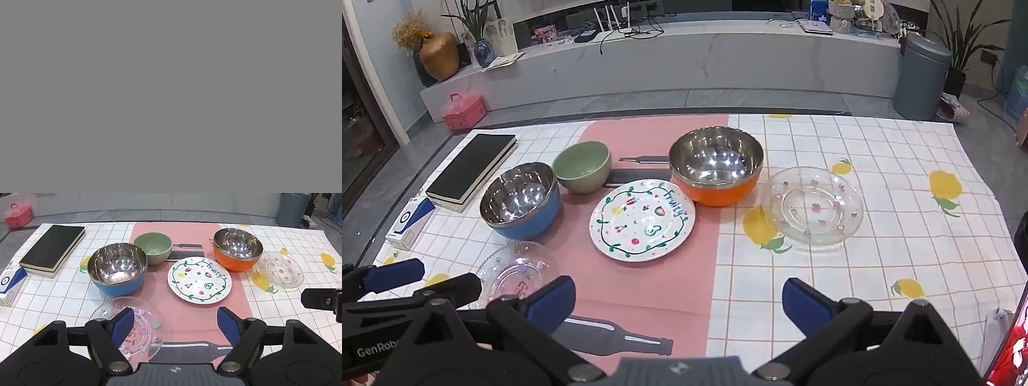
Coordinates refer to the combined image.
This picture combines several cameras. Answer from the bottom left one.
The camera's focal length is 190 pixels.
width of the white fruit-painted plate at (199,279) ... 6.0 in
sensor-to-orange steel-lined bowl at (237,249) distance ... 19.3 in
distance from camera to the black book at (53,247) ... 19.0 in
